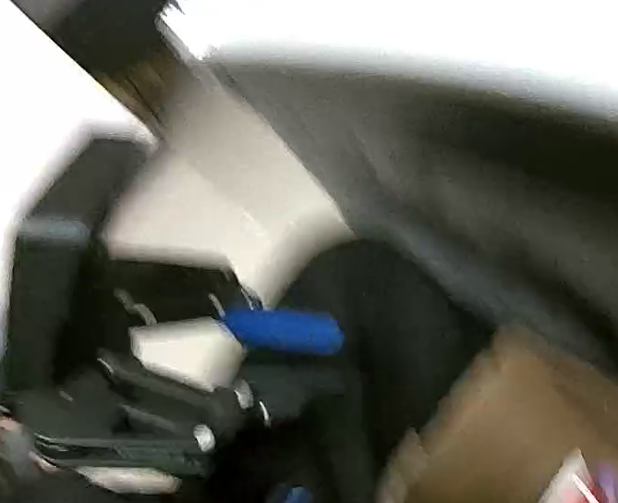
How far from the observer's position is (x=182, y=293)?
0.31m

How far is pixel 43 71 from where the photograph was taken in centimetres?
207.5

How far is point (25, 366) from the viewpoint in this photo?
0.24 m

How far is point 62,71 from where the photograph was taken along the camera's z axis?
2123 mm

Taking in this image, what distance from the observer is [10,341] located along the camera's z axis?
232 mm
